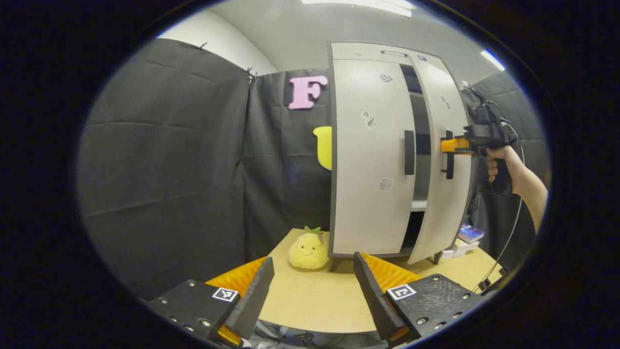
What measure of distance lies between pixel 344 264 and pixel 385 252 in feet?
0.750

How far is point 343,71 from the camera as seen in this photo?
0.438m

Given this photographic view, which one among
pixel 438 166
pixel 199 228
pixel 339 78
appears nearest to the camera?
pixel 438 166

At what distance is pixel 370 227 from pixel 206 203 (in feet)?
2.673

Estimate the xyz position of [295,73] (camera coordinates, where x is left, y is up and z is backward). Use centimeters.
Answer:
(12.4, 94.4, -106.0)

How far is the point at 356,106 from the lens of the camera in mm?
446

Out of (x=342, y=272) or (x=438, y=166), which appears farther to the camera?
(x=342, y=272)

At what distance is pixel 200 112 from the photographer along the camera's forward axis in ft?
2.279

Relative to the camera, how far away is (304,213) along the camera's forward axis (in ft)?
3.539

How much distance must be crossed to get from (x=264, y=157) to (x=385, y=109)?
82.2 cm

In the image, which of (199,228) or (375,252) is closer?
(375,252)

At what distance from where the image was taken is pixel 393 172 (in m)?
0.442

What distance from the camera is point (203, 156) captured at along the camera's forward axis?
733 mm

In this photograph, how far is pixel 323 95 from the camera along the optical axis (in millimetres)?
972

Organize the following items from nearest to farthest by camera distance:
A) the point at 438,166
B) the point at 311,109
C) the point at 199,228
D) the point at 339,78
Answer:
the point at 438,166 < the point at 339,78 < the point at 199,228 < the point at 311,109

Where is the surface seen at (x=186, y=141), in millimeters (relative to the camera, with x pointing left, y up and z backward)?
(644, 199, -628)

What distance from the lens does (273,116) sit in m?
1.045

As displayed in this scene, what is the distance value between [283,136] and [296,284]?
0.966 m

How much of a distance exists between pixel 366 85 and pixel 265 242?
4.153ft

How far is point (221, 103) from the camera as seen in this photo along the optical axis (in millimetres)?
833

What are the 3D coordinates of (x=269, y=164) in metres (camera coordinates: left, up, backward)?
(0.269, 0.076, -1.035)

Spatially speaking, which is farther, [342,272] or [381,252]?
[342,272]

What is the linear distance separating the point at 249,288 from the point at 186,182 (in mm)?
802
